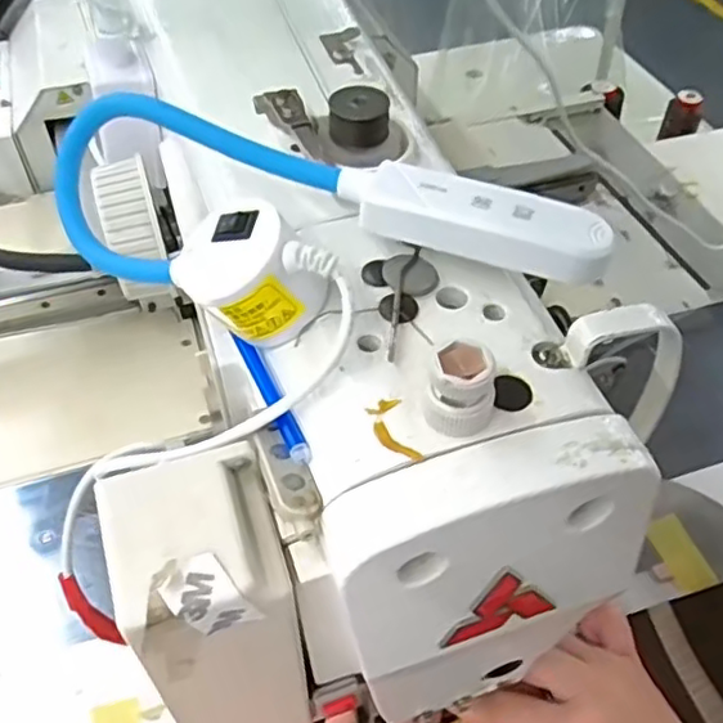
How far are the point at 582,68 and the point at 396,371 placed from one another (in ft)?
2.892

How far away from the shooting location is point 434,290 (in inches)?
9.26

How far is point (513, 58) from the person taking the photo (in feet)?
3.206

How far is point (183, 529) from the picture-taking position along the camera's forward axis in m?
0.189

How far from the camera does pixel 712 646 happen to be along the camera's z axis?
41.5cm

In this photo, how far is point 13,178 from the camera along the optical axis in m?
0.684

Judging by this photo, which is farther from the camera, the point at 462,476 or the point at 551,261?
the point at 551,261

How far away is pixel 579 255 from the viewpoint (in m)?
0.215

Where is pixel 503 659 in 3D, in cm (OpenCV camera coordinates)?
(5.8, 12.2, 30.2)

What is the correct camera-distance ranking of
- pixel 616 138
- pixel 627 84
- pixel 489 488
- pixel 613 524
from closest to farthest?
pixel 489 488 < pixel 613 524 < pixel 616 138 < pixel 627 84

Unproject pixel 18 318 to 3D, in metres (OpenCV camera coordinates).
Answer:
(-0.251, -0.032, 0.541)

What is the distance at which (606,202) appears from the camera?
2.248 feet

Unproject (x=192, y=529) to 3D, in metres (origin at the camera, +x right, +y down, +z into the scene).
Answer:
(-0.043, 0.043, 0.189)

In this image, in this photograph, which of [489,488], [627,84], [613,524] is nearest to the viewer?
[489,488]

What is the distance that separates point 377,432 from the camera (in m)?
0.201

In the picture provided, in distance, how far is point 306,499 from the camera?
0.647 feet

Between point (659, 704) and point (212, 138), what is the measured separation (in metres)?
0.332

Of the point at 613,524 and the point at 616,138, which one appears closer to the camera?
the point at 613,524

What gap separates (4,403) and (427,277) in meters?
0.416

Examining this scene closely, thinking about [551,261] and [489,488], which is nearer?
[489,488]

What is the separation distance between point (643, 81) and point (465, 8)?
285 millimetres

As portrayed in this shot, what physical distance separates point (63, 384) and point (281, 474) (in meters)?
0.400
